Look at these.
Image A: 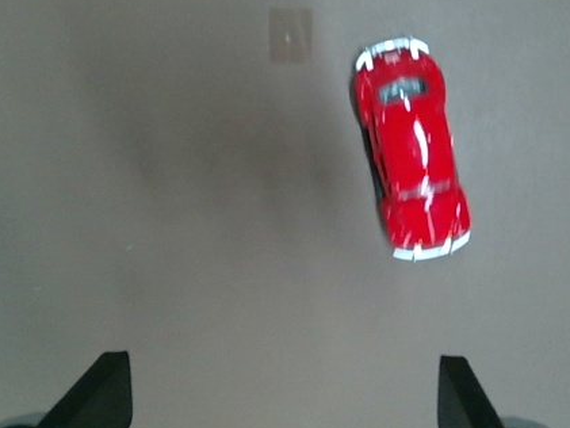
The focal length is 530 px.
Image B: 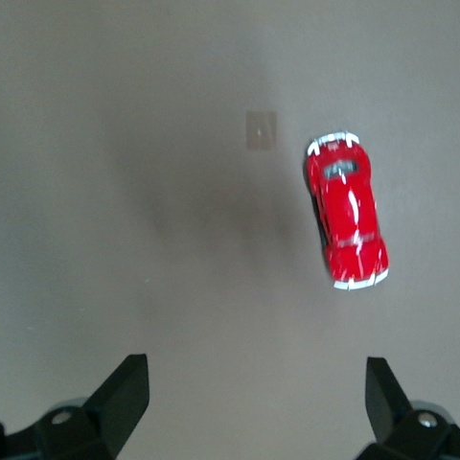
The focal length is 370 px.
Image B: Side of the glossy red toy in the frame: right.
